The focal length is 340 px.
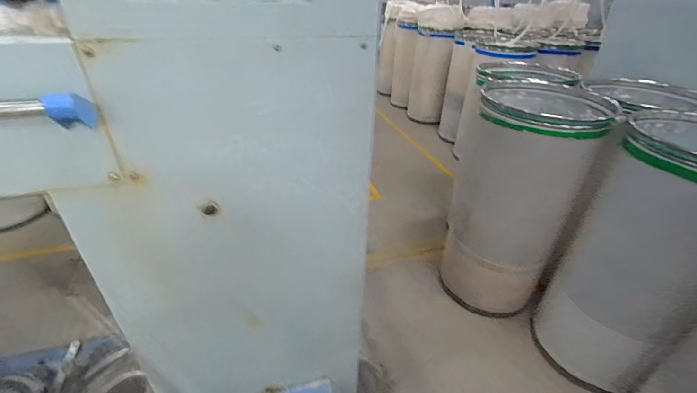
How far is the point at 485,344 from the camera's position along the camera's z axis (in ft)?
5.070

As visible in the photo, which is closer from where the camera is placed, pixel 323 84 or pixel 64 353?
pixel 323 84

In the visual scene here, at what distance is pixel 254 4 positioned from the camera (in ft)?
1.774

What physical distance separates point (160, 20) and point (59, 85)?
0.190m

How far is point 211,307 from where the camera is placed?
2.815 ft

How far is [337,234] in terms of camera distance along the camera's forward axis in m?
0.837

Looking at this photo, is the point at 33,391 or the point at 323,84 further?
the point at 33,391

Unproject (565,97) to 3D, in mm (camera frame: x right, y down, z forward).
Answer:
(980, -445, 1518)

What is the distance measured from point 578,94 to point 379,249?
3.950 feet

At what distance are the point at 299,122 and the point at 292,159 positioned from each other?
0.272 ft

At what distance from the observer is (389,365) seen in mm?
1554

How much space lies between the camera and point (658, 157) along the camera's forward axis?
1.087 metres

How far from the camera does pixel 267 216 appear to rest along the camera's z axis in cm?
76.6

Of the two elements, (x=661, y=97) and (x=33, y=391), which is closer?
(x=33, y=391)

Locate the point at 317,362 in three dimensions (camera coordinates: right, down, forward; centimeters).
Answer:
(-10.5, 55.1, 111.6)

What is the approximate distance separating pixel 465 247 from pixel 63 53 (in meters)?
1.649

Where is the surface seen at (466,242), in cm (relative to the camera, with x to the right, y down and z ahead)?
(60.0, 23.2, 170.9)

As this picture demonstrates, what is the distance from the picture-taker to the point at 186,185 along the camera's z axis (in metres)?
0.684

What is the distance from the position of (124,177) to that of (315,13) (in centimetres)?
45.7

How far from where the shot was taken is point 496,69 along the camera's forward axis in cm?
211.7

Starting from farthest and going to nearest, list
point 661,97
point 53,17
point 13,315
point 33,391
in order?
1. point 661,97
2. point 13,315
3. point 33,391
4. point 53,17

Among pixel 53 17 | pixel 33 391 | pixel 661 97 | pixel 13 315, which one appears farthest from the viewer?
pixel 661 97

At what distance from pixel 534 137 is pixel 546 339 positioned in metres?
1.003
